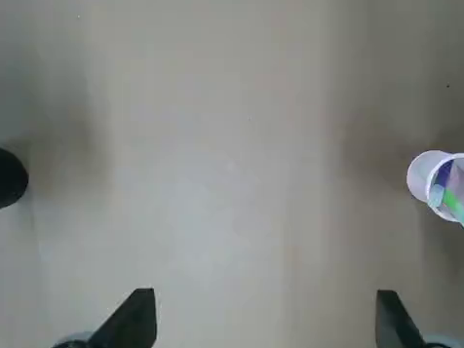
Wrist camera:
Aligning the TCP with the pink cup requires a shift to the right.
The pink cup lies at roughly 51.2 cm from the camera.
